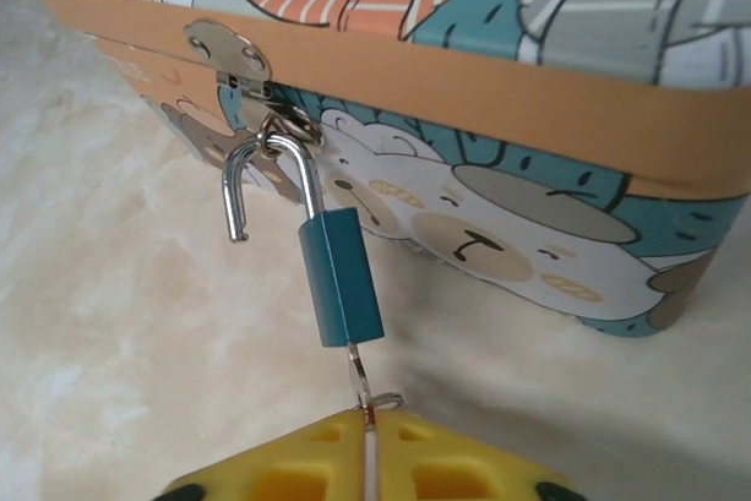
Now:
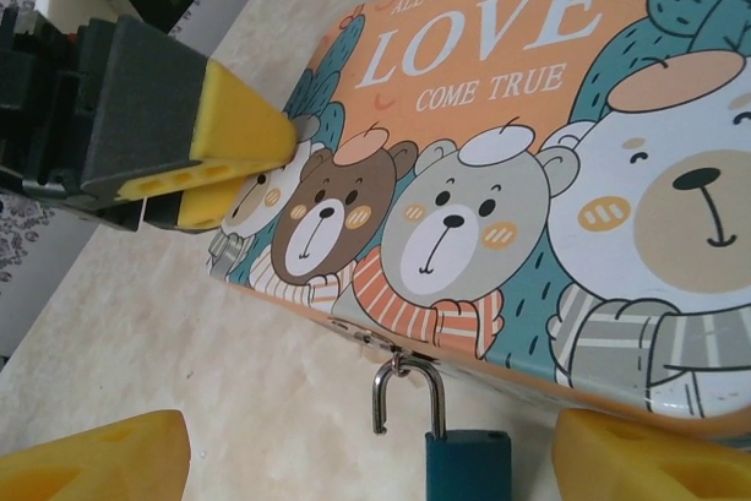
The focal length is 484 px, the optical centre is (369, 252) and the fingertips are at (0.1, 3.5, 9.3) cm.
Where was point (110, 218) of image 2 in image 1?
out of view
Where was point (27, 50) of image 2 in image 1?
out of view
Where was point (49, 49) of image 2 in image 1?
out of view
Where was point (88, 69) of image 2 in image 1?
out of view
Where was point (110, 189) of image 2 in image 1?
out of view
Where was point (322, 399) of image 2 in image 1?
[165, 225]
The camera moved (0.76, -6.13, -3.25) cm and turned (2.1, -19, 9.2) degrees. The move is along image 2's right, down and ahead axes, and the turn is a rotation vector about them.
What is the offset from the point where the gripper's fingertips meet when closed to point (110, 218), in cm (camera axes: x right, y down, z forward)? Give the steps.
In image 1: out of view, so can't triangulate
Depth by eye ≈ 20.1 cm
Right of the camera = (x − centre x) × depth / focal length = (110 − 369) × 20.1 / 484 = -10.8 cm
Down from the camera = (y − centre y) × depth / focal length = (218 − 252) × 20.1 / 484 = -1.4 cm
Offset = (right, down, depth) − fingertips = (-10.8, -1.4, 20.1) − (0.1, 3.5, 9.3) = (-10.9, -4.9, 10.8) cm
Between the fingers? no
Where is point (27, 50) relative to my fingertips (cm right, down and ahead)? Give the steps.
In image 1: out of view, so can't triangulate
Depth by eye ≈ 16.1 cm
Right of the camera = (x − centre x) × depth / focal length = (27 − 369) × 16.1 / 484 = -11.4 cm
Down from the camera = (y − centre y) × depth / focal length = (50 − 252) × 16.1 / 484 = -6.7 cm
Offset = (right, down, depth) − fingertips = (-11.4, -6.7, 16.1) − (0.1, 3.5, 9.3) = (-11.5, -10.2, 6.8) cm
Between the fingers? no
